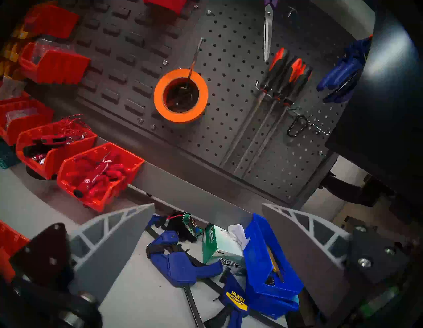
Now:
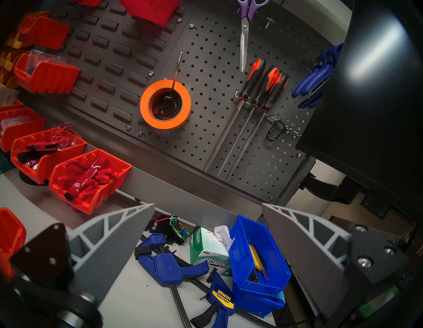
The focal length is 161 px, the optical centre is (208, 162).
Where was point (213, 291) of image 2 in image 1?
[226, 292]
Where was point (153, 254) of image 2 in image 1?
[166, 253]
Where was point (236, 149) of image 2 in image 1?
[255, 144]
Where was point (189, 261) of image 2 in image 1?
[202, 260]
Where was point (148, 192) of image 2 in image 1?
[161, 188]
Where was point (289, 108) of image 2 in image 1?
[312, 102]
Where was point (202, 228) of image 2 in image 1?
[216, 226]
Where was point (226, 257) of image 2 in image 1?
[240, 257]
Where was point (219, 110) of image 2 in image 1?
[238, 102]
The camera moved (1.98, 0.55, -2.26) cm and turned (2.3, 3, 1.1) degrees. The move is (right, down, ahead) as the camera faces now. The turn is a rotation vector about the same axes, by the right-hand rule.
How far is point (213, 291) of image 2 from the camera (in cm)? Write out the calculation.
Same point in image 1: (226, 292)
Lens distortion: too large to triangulate
Depth by eye ≈ 33.6 cm
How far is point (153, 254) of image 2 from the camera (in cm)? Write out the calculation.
Same point in image 1: (166, 253)
Lens distortion: too large to triangulate
Depth by eye ≈ 36.3 cm
